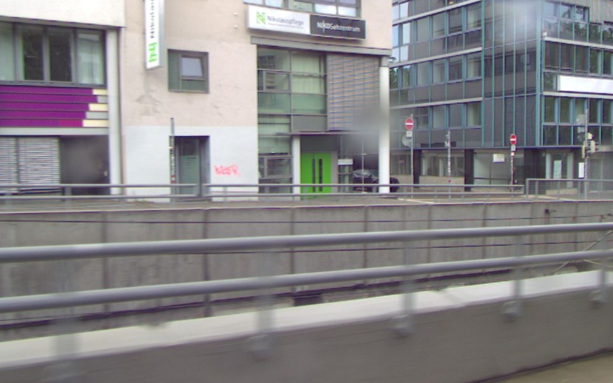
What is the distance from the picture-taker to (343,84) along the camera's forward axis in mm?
29016

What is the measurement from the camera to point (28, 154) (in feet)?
69.5

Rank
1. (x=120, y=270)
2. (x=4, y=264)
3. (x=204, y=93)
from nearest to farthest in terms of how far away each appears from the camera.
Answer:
(x=4, y=264)
(x=120, y=270)
(x=204, y=93)

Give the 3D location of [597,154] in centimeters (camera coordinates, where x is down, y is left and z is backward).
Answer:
(-238, -1912, -4222)

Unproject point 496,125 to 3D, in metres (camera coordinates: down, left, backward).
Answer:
(-4.04, -11.93, -39.89)

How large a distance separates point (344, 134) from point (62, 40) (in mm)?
14741

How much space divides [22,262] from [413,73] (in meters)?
39.5

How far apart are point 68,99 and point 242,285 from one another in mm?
13056

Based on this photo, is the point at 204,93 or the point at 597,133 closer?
the point at 204,93

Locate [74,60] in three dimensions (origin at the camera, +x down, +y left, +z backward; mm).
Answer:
(-4698, 8685, -22177)

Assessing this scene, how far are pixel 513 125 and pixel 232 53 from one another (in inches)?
753

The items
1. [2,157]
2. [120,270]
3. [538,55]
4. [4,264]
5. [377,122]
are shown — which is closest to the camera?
[4,264]

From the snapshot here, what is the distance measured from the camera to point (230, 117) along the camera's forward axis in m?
25.1

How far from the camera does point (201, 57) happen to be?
2445cm

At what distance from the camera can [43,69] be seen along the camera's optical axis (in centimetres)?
2130

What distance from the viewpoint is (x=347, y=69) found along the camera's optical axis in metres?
29.1

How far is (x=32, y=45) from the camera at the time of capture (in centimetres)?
2573

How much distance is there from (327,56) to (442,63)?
16920mm

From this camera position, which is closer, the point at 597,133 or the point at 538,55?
the point at 538,55

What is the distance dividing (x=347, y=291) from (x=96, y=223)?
19.5 feet

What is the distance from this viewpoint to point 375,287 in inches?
566

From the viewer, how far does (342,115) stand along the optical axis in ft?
95.4

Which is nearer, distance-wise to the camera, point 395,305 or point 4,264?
point 4,264
